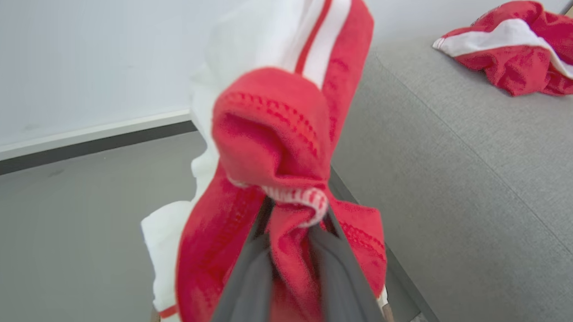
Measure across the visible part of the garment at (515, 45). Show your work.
Physical size ≈ 13.3 cm
Edge pixels: (515, 1), (515, 95)
Apparent size = 95 − 1 = 94 px
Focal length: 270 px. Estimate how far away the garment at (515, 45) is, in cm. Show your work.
Depth = focal length × physical size / apparent size = 270 × 13.3 / 94 = 38.2 cm
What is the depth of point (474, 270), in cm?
35.9
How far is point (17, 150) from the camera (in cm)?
50.5
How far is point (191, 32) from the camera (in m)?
0.513
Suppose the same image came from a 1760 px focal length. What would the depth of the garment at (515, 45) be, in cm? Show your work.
Depth = focal length × physical size / apparent size = 1760 × 13.3 / 94 = 249.0 cm
